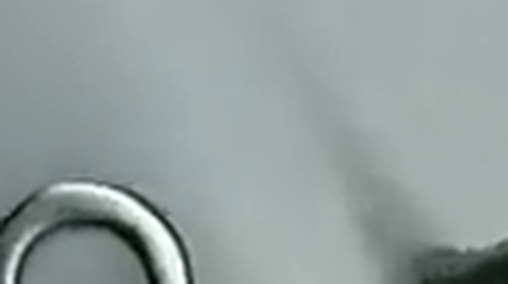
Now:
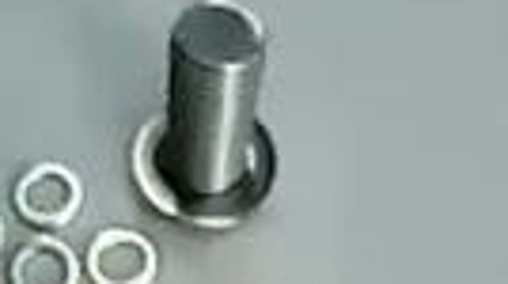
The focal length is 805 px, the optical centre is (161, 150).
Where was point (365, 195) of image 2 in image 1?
out of view
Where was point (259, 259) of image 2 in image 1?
out of view
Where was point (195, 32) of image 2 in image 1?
out of view
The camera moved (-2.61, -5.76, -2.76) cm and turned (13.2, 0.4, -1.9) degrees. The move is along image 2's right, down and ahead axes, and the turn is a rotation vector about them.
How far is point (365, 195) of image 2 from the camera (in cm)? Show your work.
Match in image 1: out of view, so can't triangulate
Depth by eye ≈ 21.1 cm
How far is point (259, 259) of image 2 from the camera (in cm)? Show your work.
Match in image 1: out of view, so can't triangulate
Depth by eye ≈ 20.2 cm
